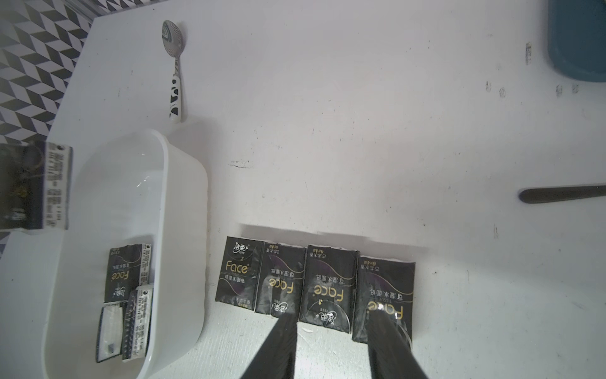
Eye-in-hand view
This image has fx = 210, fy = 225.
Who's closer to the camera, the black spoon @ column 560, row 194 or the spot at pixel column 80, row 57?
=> black spoon @ column 560, row 194
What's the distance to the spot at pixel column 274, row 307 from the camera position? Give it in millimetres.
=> 191
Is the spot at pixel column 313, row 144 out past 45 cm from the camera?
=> Nope
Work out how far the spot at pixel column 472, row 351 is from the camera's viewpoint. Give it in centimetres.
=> 15.9
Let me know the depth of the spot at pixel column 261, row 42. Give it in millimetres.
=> 290
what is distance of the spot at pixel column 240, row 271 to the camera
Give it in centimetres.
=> 20.7
